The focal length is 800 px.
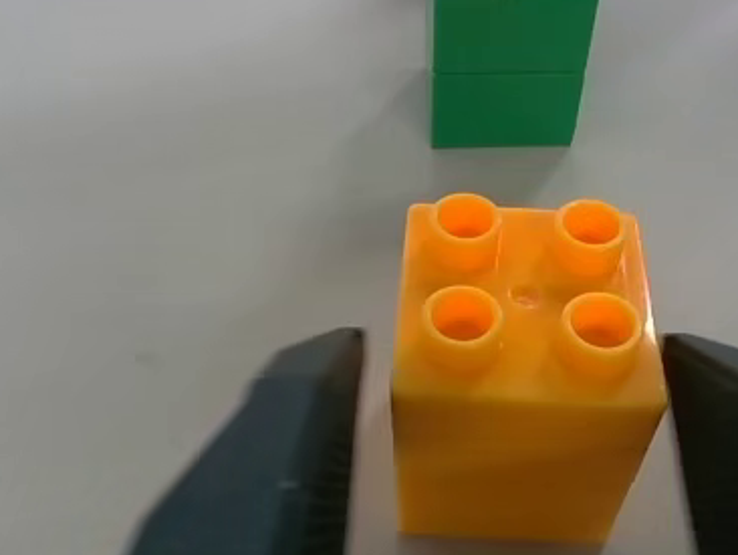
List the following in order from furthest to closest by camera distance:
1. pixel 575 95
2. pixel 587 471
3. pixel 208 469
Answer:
pixel 575 95, pixel 587 471, pixel 208 469

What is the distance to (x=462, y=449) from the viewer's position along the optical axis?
97 mm

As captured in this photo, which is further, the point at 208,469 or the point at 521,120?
the point at 521,120

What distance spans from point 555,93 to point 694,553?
0.09m

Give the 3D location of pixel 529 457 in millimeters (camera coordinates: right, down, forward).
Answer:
(20, 22, 97)

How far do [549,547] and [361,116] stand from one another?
0.358ft

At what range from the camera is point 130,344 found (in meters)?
0.14

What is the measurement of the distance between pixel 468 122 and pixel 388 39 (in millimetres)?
48

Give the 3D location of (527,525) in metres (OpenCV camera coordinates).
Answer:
(0.021, 0.033, 0.103)

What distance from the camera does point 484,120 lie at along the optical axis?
6.43 inches

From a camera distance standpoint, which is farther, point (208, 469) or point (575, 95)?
point (575, 95)

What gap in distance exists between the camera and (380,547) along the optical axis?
10.7cm

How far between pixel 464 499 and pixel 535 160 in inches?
3.28

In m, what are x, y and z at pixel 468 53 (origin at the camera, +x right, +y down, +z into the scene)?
(0.019, -0.043, 0.152)

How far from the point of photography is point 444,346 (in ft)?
0.28

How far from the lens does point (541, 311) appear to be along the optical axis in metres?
0.10

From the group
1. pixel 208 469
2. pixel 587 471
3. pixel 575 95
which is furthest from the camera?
pixel 575 95

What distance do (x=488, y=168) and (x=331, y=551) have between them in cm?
10.1

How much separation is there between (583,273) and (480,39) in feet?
0.23

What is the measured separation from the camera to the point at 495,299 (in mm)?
90

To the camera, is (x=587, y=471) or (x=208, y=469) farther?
(x=587, y=471)

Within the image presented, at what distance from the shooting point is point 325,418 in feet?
0.27

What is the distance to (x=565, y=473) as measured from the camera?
99mm
